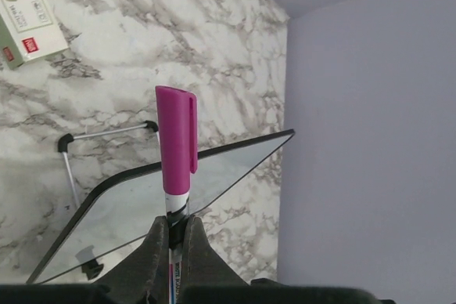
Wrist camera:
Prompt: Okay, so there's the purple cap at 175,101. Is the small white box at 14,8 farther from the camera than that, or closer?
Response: Farther.

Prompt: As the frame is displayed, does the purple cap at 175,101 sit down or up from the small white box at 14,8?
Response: Down.

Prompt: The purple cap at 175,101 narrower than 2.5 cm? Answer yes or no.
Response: Yes.

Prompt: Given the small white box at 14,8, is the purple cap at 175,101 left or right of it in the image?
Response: Right.

